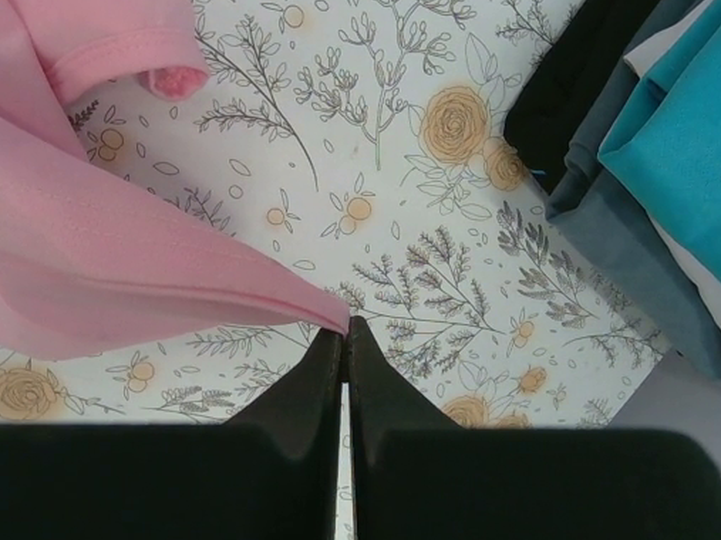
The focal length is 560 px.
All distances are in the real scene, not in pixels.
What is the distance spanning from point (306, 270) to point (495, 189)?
0.369ft

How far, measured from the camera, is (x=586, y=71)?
0.271 m

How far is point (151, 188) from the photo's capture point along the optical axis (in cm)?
24.0

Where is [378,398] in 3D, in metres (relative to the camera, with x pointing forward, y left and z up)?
(0.090, -0.003, -0.020)

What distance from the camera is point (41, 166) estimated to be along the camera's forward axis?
0.502 ft

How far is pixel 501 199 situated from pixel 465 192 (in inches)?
0.92

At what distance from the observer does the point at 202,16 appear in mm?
225

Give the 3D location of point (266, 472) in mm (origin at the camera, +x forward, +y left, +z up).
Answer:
(39, 6, -14)

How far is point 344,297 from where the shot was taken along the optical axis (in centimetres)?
29.2

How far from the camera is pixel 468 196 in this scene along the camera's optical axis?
300 mm

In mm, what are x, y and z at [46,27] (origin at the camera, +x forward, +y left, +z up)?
(190, 110, 85)

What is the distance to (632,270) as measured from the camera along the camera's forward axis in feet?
0.927

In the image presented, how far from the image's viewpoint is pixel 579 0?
0.938ft

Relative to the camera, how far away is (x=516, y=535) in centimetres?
3.0

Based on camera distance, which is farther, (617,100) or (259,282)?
(617,100)

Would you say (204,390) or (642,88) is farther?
(204,390)

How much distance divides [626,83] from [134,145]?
0.738 feet

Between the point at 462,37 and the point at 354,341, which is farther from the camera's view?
the point at 462,37

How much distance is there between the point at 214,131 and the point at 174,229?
10.6 centimetres

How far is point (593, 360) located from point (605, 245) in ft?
0.440

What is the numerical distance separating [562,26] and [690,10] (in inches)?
2.27

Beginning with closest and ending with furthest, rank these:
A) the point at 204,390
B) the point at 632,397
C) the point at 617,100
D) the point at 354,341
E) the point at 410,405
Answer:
the point at 410,405 < the point at 354,341 < the point at 617,100 < the point at 204,390 < the point at 632,397

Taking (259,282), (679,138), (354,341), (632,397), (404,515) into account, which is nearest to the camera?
(404,515)
